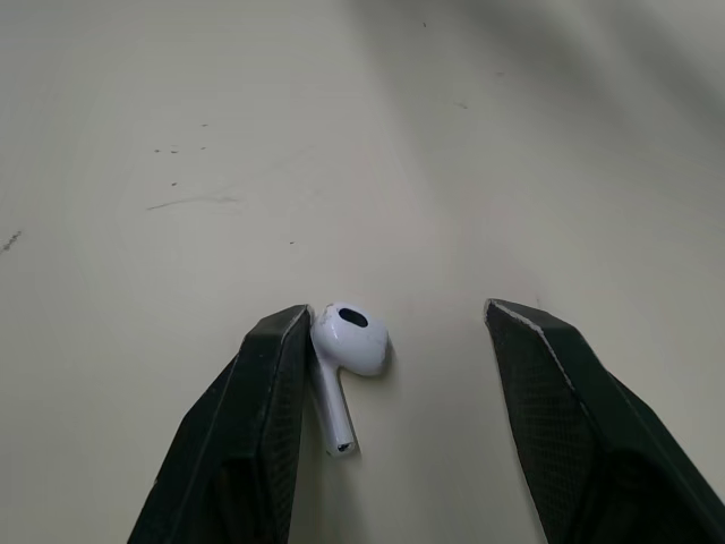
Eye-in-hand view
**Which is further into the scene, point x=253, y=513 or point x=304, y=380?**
point x=304, y=380

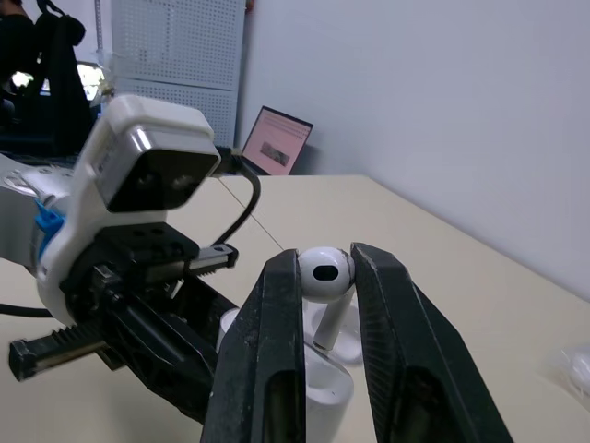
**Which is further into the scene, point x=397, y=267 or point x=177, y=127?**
point x=177, y=127

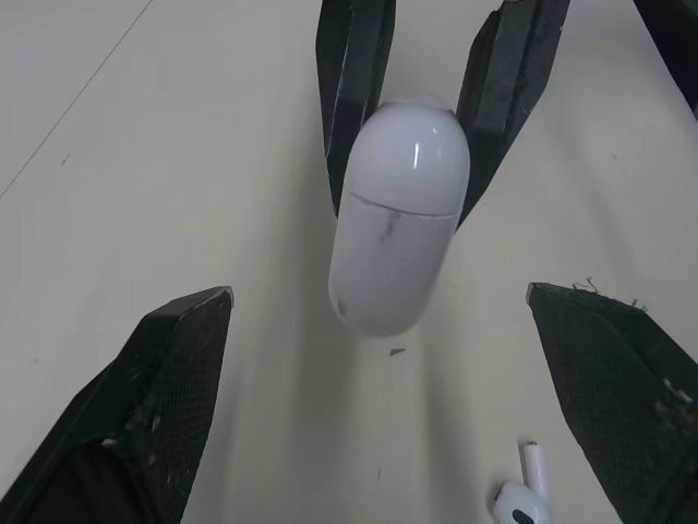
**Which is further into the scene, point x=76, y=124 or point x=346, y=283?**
point x=76, y=124

